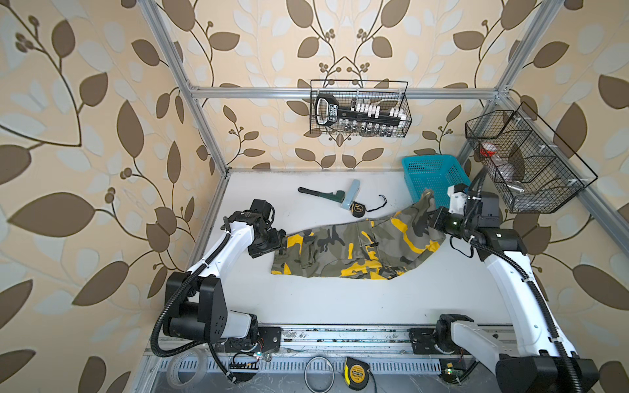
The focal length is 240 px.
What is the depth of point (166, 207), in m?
0.83
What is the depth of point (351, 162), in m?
1.24
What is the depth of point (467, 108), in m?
1.00
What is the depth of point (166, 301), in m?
0.43
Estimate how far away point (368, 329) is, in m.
0.79
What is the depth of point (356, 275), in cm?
87.2
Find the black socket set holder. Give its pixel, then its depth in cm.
(328, 112), 86.6 cm
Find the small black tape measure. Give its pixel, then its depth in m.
(357, 210), 1.039 m
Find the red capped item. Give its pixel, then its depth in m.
(488, 149), 0.821 m
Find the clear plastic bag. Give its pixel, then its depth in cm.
(505, 172), 81.5 cm
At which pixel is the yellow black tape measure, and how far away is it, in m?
(355, 373), 0.677 m
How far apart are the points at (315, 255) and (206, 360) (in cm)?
45.3
